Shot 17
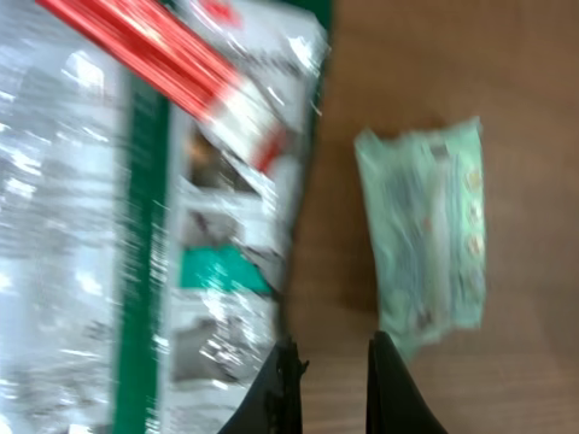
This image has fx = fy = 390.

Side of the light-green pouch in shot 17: right.
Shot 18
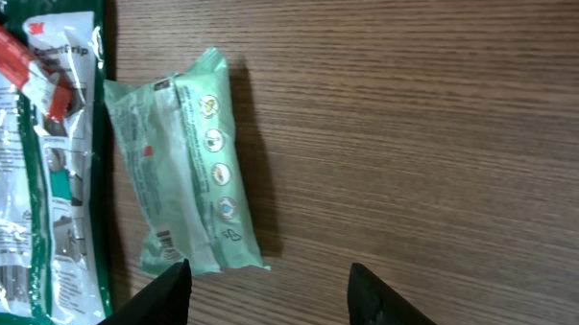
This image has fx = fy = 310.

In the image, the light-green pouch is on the left.
